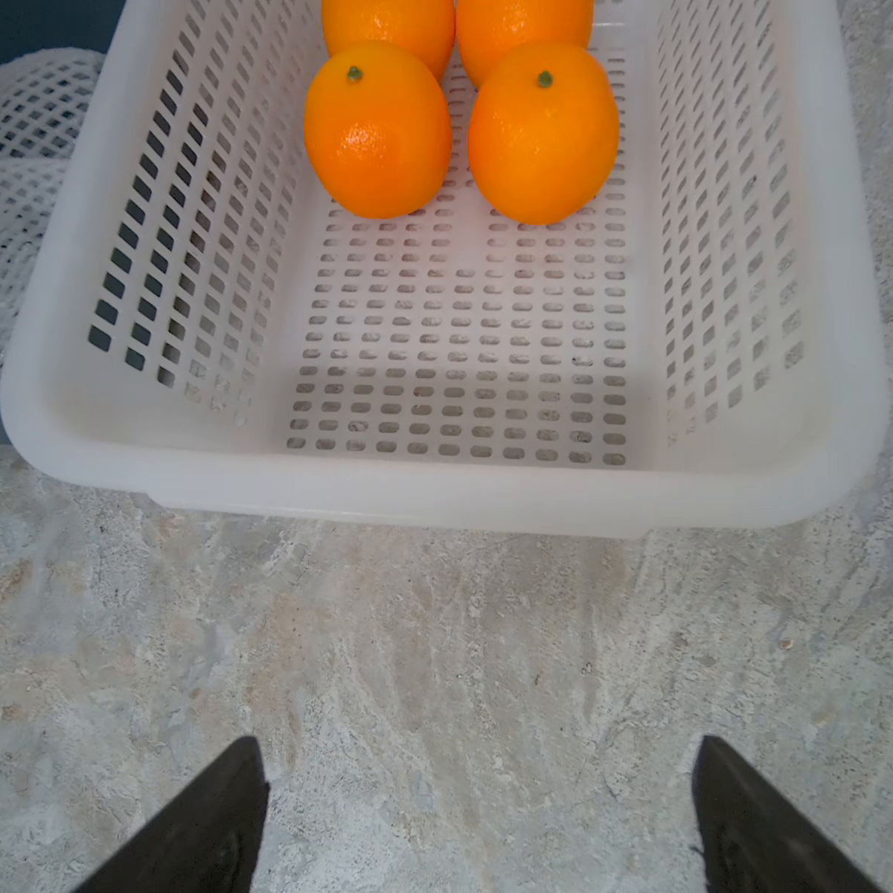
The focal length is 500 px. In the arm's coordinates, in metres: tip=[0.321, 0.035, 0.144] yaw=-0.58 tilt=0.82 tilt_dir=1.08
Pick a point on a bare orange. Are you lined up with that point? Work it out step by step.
Bare orange: at (416, 32)
Where the gripper would land, going straight down: (504, 709)
Offset right in the image ≈ -0.039 m
Offset up in the image ≈ 0.316 m
Image right, in the arm's axes = (cos(yaw), sin(yaw)) = (cos(-0.58), sin(-0.58)) = (0.836, -0.548)
Image up, in the arm's axes = (-sin(yaw), cos(yaw)) = (0.548, 0.836)
Move = offset right × image right + offset up × image up = -0.039 × (0.836, -0.548) + 0.316 × (0.548, 0.836) = (0.141, 0.286) m
Target = tip + move = (0.321, 0.035) + (0.141, 0.286) = (0.462, 0.321) m
Distance to move = √(0.141² + 0.286²) = 0.319 m
Lined up (within 0.02 m)? 0.319 ≥ 0.02, so no
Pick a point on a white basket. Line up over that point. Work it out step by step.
White basket: at (624, 370)
Where the gripper would land, going straight down: (504, 709)
Offset right in the image ≈ 0.065 m
Offset up in the image ≈ 0.148 m
Image right, in the arm's axes = (cos(yaw), sin(yaw)) = (cos(-0.58), sin(-0.58)) = (0.836, -0.548)
Image up, in the arm's axes = (-sin(yaw), cos(yaw)) = (0.548, 0.836)
Move = offset right × image right + offset up × image up = 0.065 × (0.836, -0.548) + 0.148 × (0.548, 0.836) = (0.135, 0.088) m
Target = tip + move = (0.321, 0.035) + (0.135, 0.088) = (0.456, 0.123) m
Distance to move = √(0.135² + 0.088²) = 0.161 m
Lined up before moving (within 0.02 m)? 0.161 ≥ 0.02, so no
